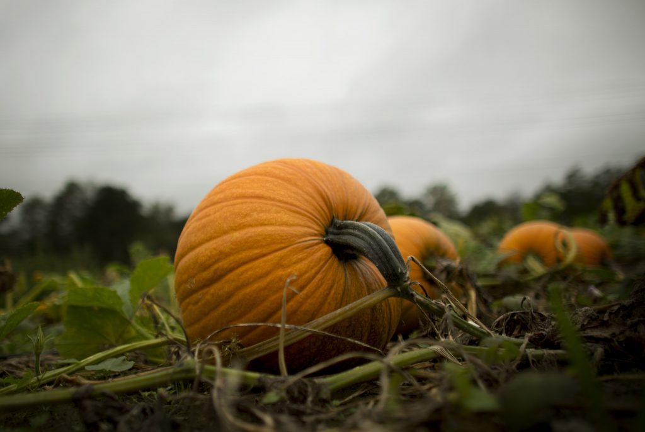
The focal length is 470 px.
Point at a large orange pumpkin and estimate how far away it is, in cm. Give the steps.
Pixel: (279, 250)
Edge pixels: (181, 237), (399, 300)
Span in pixels = sqrt((399 - 181)^2 + (300 - 237)^2) = 227 px
True span ≈ 28.2 cm
Distance = focal length * true span / span in pixels = 470 * 28.2 / 227 = 58.4 cm
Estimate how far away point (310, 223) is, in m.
0.594
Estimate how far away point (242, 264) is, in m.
0.565
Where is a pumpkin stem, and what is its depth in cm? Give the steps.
Pixel: (368, 247)
Edge pixels: (329, 223), (409, 277)
Span in pixels = sqrt((409 - 329)^2 + (277 - 223)^2) = 97 px
True span ≈ 11.2 cm
Distance = focal length * true span / span in pixels = 470 * 11.2 / 97 = 54.3 cm
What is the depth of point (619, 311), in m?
0.511
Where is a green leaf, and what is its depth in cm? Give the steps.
Pixel: (92, 331)
Edge pixels: (56, 339), (130, 324)
Span in pixels = sqrt((130 - 56)^2 + (339 - 324)^2) = 76 px
True span ≈ 11.2 cm
Distance = focal length * true span / span in pixels = 470 * 11.2 / 76 = 69.3 cm
